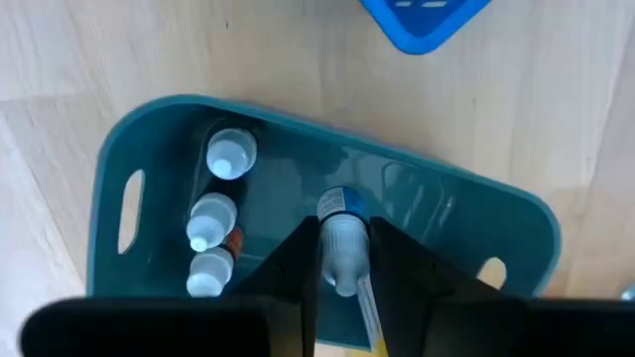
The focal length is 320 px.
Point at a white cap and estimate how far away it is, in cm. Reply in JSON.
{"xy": [212, 262], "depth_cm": 13.3}
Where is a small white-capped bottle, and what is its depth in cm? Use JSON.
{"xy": [232, 148], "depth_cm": 11.3}
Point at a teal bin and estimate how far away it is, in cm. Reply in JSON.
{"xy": [474, 218], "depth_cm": 15.0}
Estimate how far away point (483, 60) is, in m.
0.15
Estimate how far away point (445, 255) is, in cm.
16.6
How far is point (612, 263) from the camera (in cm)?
19.4
